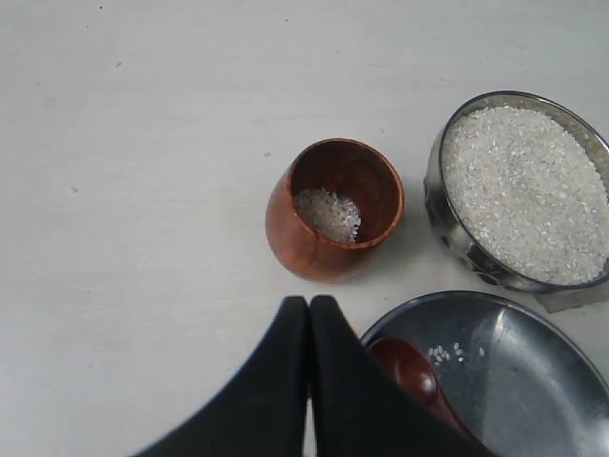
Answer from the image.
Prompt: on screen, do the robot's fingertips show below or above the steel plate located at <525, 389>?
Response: above

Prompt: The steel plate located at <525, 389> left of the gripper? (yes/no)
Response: no

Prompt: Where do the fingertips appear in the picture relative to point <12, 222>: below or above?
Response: below

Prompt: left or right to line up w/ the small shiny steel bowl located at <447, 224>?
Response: right

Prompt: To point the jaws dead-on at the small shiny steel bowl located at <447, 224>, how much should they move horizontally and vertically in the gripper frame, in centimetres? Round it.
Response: right 9 / down 4

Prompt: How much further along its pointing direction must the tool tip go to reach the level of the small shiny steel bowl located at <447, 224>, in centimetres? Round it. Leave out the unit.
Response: 16

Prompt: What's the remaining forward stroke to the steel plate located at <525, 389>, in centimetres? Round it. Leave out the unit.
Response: 14

